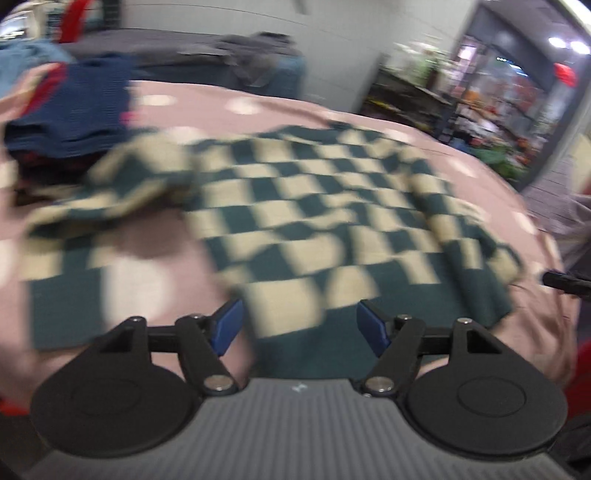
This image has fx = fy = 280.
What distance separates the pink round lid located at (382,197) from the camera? I don't see any pink round lid in this image.
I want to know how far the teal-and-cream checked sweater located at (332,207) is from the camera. It's 356mm away.
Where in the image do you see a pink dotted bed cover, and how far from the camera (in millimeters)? (166,240), 258mm
